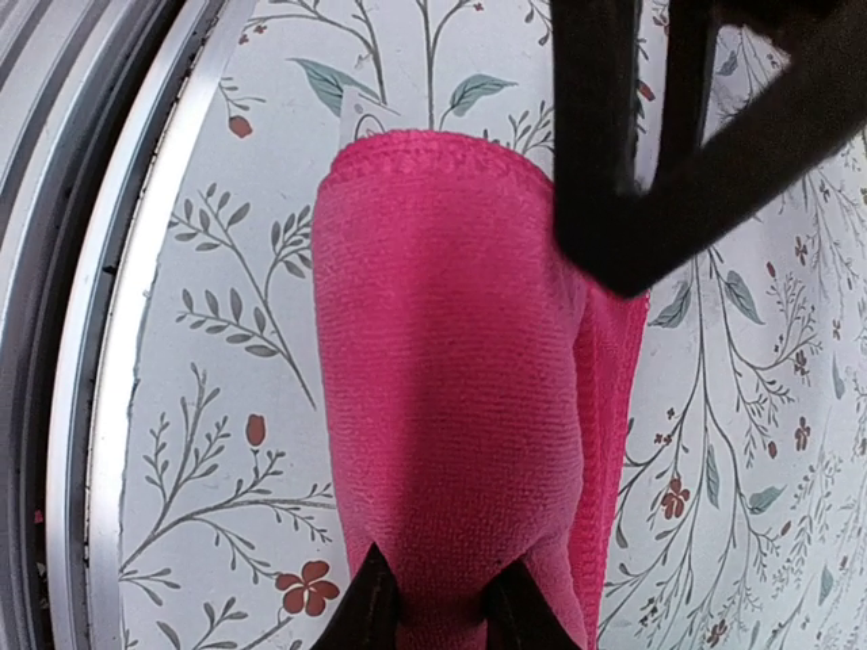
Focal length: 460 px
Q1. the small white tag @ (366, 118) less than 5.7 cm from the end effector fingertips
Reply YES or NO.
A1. NO

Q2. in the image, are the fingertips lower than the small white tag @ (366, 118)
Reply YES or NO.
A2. YES

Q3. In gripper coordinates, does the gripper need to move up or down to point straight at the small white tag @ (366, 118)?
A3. up

